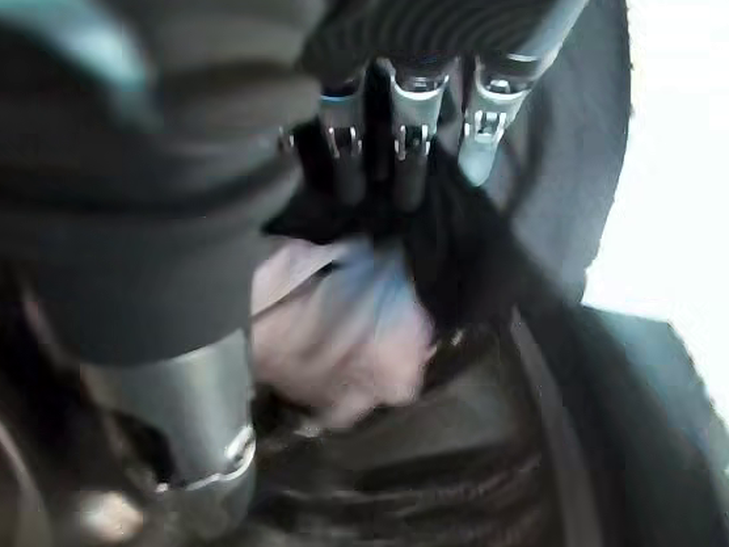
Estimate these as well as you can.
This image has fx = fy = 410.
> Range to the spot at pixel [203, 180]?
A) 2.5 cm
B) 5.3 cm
B)
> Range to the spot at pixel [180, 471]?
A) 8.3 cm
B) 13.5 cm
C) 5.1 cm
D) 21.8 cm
A)
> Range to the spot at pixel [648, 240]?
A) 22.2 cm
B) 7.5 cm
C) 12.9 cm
A)
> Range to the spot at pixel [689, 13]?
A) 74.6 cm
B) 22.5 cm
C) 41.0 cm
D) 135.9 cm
B)
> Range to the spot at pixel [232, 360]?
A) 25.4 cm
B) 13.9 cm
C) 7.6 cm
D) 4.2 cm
C)
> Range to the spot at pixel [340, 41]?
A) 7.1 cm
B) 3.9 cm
A)
